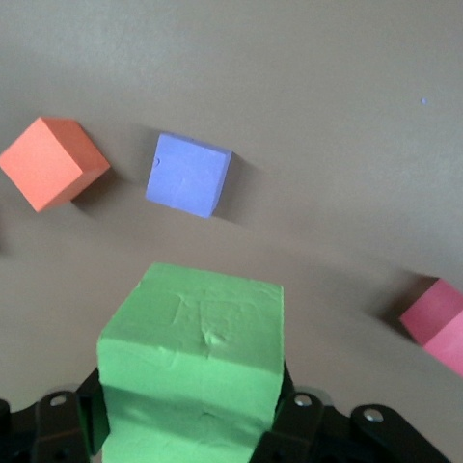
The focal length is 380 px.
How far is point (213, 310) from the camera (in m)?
0.140
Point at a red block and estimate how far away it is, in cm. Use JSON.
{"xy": [54, 161], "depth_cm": 32.9}
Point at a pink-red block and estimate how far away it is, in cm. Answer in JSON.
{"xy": [454, 330], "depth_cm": 33.2}
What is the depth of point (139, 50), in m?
0.354
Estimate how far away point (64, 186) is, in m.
0.334
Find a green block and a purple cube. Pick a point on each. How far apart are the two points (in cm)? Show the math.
Green block: pixel (191, 361), depth ≈ 11.5 cm
Purple cube: pixel (189, 169), depth ≈ 32.0 cm
Difference in the image plane ≈ 9.7 cm
Depth difference = 32.0 − 11.5 = 20.5 cm
Straight-line distance = √(difference in the image plane² + depth difference²) = √(9.7² + 20.5²) = 22.7 cm
